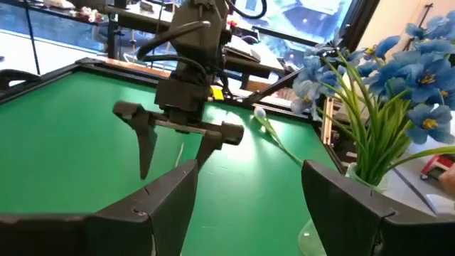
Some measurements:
<question>From the wrist cam's point of view, where is the blossom seen at (x=430, y=121) relative to the gripper's aim, horizontally and vertically? [centimetres] Digits only. Count right and up as positive.</question>
<answer>(12.8, 0.8)</answer>
<question>Ignoring left-right and up-down, how far ahead of the fingers along the approach axis is the blossom seen at (x=430, y=121)? [centimetres] Digits only.</question>
<answer>5.3</answer>
